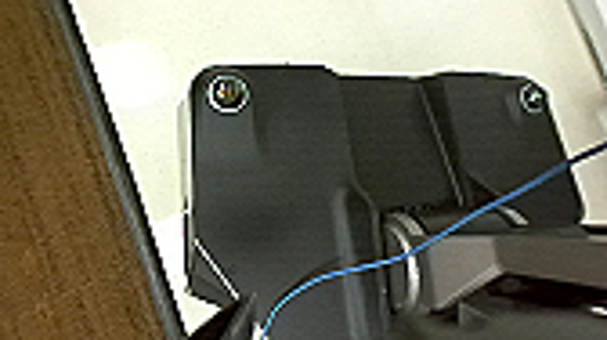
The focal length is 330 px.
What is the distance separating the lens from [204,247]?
1.318 feet

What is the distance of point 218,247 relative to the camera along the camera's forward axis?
40.5 centimetres

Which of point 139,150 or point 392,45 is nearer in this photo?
point 139,150

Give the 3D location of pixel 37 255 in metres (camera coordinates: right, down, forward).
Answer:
(-0.494, 0.161, 0.616)

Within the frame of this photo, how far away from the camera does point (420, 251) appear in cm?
35.6

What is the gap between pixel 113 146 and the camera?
664 mm

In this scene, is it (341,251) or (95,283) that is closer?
(341,251)

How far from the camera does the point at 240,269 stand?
1.314 ft

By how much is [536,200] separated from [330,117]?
0.38m

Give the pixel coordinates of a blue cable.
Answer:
[457,226]

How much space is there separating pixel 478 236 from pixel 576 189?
0.42 metres

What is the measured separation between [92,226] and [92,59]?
0.34 metres

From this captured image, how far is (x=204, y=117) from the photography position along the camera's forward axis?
0.44 m

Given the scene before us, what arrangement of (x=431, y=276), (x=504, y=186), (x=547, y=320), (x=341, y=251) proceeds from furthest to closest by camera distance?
(x=504, y=186)
(x=341, y=251)
(x=431, y=276)
(x=547, y=320)

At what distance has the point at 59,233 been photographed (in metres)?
0.63

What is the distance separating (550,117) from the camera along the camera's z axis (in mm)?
611

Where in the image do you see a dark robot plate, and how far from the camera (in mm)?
(298, 182), 447 mm

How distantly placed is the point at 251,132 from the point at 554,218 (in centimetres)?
52.0

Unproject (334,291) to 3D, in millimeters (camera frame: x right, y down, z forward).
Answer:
(39, 152, 408)
